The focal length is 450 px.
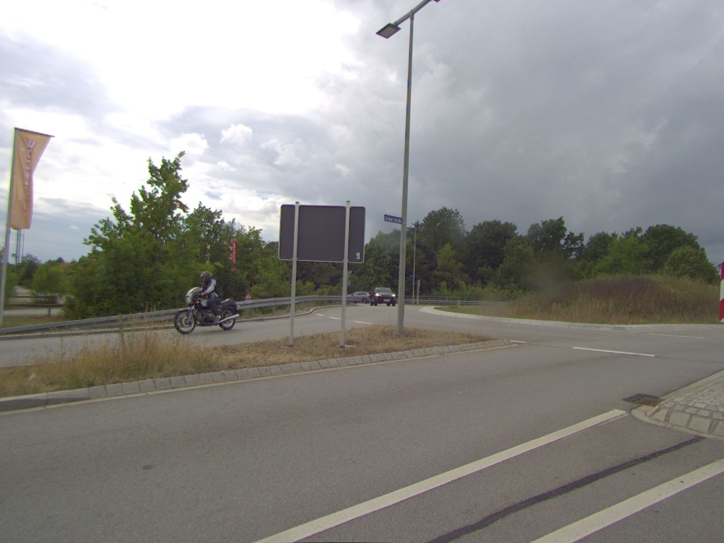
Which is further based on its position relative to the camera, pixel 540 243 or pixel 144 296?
pixel 540 243

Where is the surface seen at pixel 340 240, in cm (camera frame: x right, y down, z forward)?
(-43, -60, 890)

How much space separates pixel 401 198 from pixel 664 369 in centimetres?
630

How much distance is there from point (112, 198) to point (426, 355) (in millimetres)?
24687

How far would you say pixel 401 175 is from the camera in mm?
11213

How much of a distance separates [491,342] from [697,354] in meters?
3.87

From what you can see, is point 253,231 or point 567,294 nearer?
point 567,294

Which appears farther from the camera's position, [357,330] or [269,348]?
[357,330]

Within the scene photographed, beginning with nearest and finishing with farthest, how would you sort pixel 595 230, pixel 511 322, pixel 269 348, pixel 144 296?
pixel 269 348
pixel 511 322
pixel 144 296
pixel 595 230

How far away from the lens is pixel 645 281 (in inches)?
1076

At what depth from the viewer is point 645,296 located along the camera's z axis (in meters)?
25.9

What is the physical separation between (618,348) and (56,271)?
3793cm

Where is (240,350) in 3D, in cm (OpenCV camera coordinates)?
(-223, 137, 802)

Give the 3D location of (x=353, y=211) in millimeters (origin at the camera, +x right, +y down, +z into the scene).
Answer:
(-188, -1152, 8939)

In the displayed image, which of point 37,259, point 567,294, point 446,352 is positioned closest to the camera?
point 446,352

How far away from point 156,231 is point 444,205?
57.4 meters

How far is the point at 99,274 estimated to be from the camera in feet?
74.8

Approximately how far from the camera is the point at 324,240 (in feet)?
29.4

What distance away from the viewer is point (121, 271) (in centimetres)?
2290

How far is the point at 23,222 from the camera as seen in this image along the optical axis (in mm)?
17410

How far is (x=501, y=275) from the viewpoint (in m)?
59.6

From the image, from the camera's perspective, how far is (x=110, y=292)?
22732 millimetres

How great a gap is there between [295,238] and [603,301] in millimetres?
21645
